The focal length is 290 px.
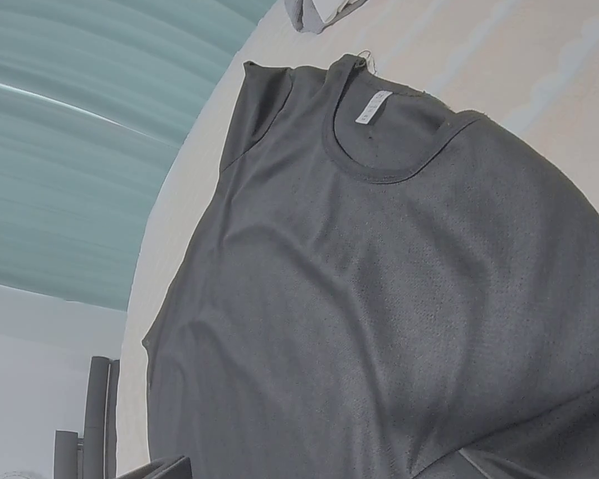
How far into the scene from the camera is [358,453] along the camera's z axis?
119 millimetres

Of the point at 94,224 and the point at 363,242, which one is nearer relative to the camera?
the point at 363,242

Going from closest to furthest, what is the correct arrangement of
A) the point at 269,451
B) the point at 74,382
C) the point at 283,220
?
the point at 269,451, the point at 283,220, the point at 74,382

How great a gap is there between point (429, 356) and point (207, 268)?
0.32 m

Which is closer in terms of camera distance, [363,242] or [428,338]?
[428,338]

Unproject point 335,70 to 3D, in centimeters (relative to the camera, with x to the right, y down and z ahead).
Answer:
(3.4, -17.0, 27.8)

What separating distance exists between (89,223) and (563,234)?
89.44 inches

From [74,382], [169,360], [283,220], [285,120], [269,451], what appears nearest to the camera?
[269,451]

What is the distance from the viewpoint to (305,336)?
0.19 meters

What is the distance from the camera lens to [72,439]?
1.41 metres

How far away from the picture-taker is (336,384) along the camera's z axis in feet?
0.49

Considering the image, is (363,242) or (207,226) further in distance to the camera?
(207,226)

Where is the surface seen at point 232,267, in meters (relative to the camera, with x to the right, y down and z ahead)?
(-0.075, 0.029, 0.320)

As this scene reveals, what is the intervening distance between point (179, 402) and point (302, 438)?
25.9 centimetres

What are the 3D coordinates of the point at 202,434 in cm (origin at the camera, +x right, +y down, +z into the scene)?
(-10.9, 20.3, 25.6)

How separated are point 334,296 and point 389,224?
5.5cm

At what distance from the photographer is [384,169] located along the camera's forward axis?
18.7 cm

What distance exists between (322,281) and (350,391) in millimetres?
75

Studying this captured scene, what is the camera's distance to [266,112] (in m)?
0.39

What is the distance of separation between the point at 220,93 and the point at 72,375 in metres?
2.26

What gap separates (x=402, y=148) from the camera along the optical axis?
18.0 cm

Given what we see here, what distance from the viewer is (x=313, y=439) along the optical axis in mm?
145

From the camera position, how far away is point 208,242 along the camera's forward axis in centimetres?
40.7
